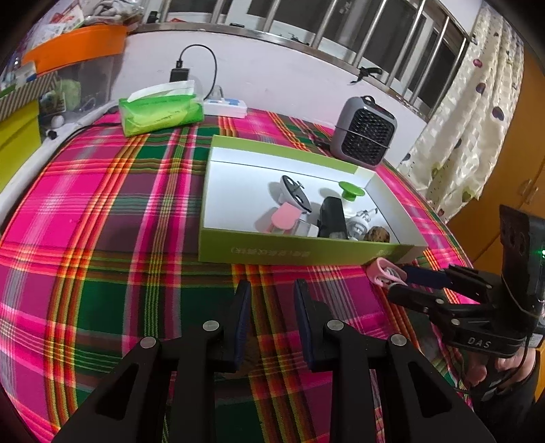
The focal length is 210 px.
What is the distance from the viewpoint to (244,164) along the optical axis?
0.811 feet

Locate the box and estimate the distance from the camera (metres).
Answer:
(259, 249), 0.141 metres

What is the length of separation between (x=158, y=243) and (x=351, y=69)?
649mm

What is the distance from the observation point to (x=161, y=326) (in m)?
0.105

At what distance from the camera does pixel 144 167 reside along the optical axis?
0.197m

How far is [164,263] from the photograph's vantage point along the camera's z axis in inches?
5.26

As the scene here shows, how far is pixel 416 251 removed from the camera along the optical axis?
0.642 ft

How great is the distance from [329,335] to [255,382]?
6.3cm

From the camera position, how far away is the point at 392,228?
25.3 cm

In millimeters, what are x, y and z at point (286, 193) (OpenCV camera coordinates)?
(13, -36, 197)

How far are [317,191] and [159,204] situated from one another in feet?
0.598

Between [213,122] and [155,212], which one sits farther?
[213,122]

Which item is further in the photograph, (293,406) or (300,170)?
(300,170)

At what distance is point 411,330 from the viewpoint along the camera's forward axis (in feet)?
0.497

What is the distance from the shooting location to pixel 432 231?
0.311 meters

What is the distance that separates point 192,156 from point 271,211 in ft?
0.415

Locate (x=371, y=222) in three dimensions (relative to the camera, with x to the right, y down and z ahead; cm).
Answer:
(12.8, -1.2, 24.9)

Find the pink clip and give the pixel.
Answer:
(383,273)

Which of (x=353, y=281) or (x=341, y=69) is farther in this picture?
(x=341, y=69)
